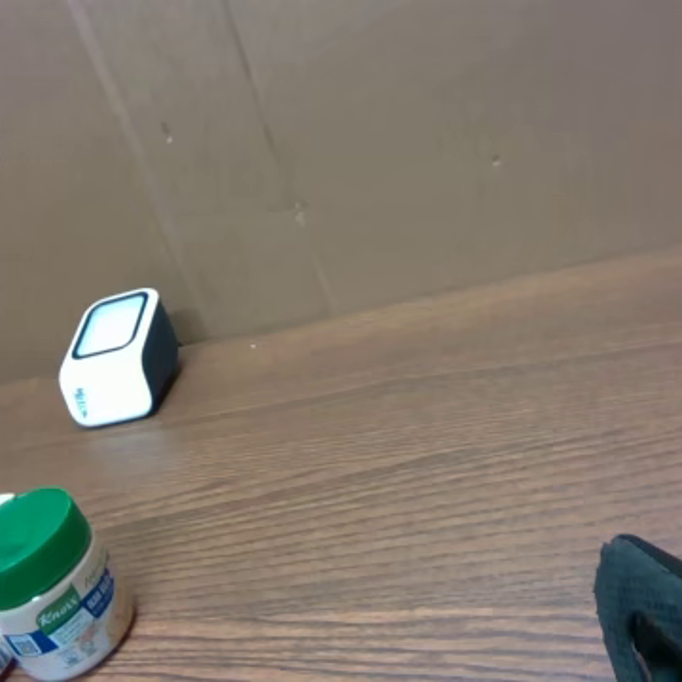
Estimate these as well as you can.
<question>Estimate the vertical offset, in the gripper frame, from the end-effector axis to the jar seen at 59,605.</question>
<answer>7.0 inches down</answer>
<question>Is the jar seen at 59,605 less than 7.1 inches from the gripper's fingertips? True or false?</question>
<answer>false</answer>
